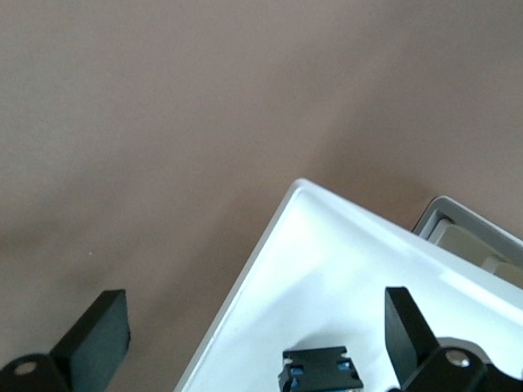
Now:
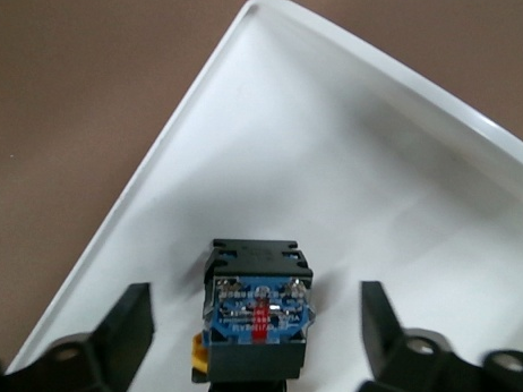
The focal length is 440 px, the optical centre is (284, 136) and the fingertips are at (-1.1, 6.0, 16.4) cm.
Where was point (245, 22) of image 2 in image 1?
[294, 197]
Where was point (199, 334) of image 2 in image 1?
out of view
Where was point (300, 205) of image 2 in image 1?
[346, 319]
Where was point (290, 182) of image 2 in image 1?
[337, 302]
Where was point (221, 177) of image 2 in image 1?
[284, 309]
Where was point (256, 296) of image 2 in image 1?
out of view
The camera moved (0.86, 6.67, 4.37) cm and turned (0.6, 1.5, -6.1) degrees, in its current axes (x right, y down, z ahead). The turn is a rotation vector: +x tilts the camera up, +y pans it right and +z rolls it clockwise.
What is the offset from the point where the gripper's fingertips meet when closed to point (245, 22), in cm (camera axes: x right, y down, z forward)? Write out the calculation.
In image 1: (294, 197)
Lens distortion: small
With the camera's turn undone = (294, 197) rotated by (-0.6, -1.5, 6.1) degrees = (276, 202)
Parallax in y = 202 - 22 = 180 px
Pixels from centre = 202 - 136 = 66 px
Depth = (focal length * move down - pixels from centre * move ahead) / parallax = (440 * 6.67 - 66 * 4.37) / 180 = (2934.8 - 288.42) / 180 = 2646.38 / 180 = 14.7 cm
Right of the camera = (x - centre x) * depth / focal length = (245 - 284) * 14.7 / 440 = -1.3 cm
Down from the camera = (y - centre y) * depth / focal length = (22 - 136) * 14.7 / 440 = -3.8 cm
From the fingertips = (right, down, depth) - fingertips = (-1.3, -3.8, 14.7) - (-1.1, 6.0, 16.4) = (-0.2, -9.8, -1.7) cm
Would the fingertips close on that exact spot? no
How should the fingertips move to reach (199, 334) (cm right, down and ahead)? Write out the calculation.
In image 1: out of view, so can't triangulate
Estimated depth ≈ 16.2 cm
Right of the camera = (x - centre x) * depth / focal length = (199 - 284) * 16.2 / 440 = -3.1 cm
Down from the camera = (y - centre y) * depth / focal length = (334 - 136) * 16.2 / 440 = 7.3 cm
From the fingertips = (right, down, depth) - fingertips = (-3.1, 7.3, 16.2) - (-1.1, 6.0, 16.4) = (-2.0, 1.3, -0.2) cm
Would the fingertips close on that exact spot? maybe
